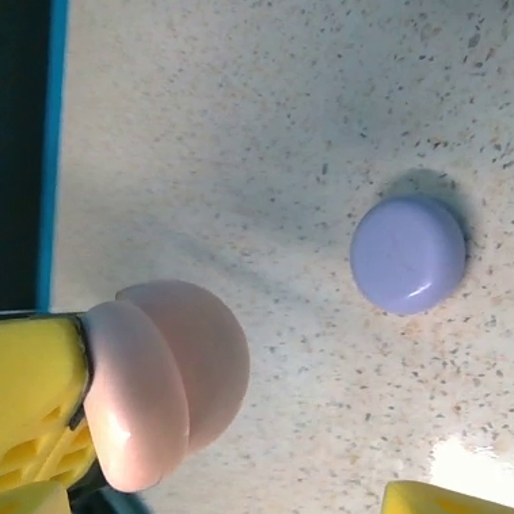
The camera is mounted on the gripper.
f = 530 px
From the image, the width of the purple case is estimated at 4.8 cm.
